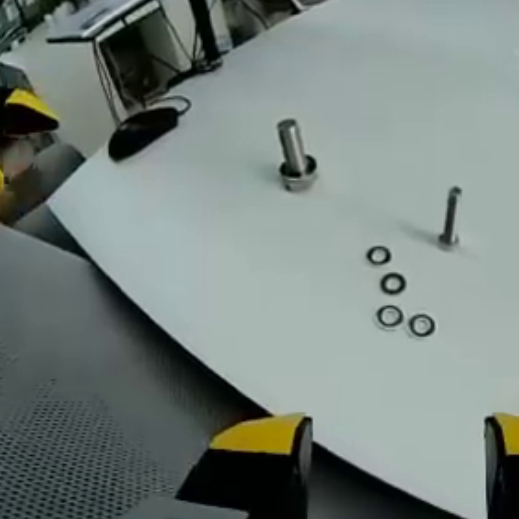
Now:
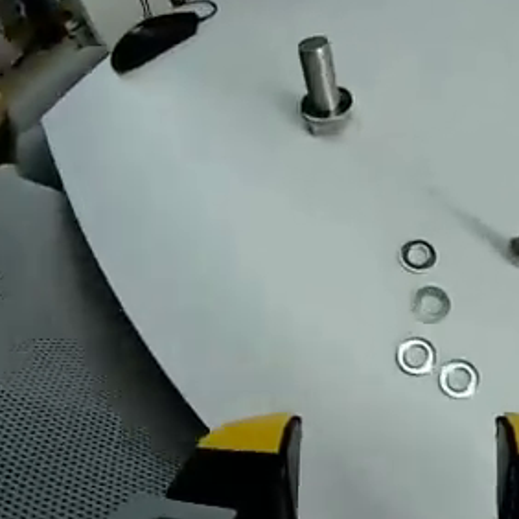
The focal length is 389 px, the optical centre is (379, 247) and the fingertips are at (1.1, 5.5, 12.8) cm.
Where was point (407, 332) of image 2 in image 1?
[378, 303]
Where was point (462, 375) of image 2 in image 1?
[423, 324]
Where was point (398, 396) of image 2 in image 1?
[377, 345]
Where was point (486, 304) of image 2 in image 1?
[431, 278]
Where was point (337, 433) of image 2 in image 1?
[338, 381]
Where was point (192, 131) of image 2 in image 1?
[194, 199]
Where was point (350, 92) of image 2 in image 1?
[314, 158]
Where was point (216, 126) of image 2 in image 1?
[213, 193]
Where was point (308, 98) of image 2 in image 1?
[285, 165]
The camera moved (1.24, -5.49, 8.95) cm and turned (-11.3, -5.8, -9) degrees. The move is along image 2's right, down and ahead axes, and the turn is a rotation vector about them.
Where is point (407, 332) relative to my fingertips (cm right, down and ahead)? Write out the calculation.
Match in image 1: (378, 303)
Lens distortion: small
Without the rotation = (378, 303) rotated by (11.3, 5.8, 9) degrees = (415, 228)
Parallax in y = 228 - 332 = -104 px
Pixels from centre = 228 - 247 = -19 px
Depth = (focal length * move down - pixels from centre * move ahead) / parallax = (389 * (-5.49) - (-19) * 8.95) / (-104) = (-2135.61 - (-170.05)) / (-104) = -1965.56 / (-104) = 18.9 cm
Right of the camera = (x - centre x) * depth / focal length = (407 - 379) * 18.9 / 389 = 1.4 cm
Down from the camera = (y - centre y) * depth / focal length = (332 - 247) * 18.9 / 389 = 4.1 cm
From the fingertips = (right, down, depth) - fingertips = (1.4, 4.1, 18.9) - (1.1, 5.5, 12.8) = (0.3, -1.4, 6.1) cm
Is that point where the fingertips would close? no
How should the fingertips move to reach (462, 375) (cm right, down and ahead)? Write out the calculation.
Match in image 1: (423, 324)
Lens distortion: small
Without the rotation = (423, 324) rotated by (11.3, 5.8, 9) degrees = (455, 256)
Parallax in y = 256 - 375 = -119 px
Pixels from centre = 256 - 247 = 9 px
Depth = (focal length * move down - pixels from centre * move ahead) / parallax = (389 * (-5.49) - 9 * 8.95) / (-119) = (-2135.61 - 80.55) / (-119) = -2216.16 / (-119) = 18.6 cm
Right of the camera ~ 4.2 cm
Down from the camera ~ 6.5 cm
From the fingertips = (right, down, depth) - fingertips = (4.2, 6.5, 18.6) - (1.1, 5.5, 12.8) = (3.1, 1.0, 5.8) cm
Is that point where the fingertips would close? no
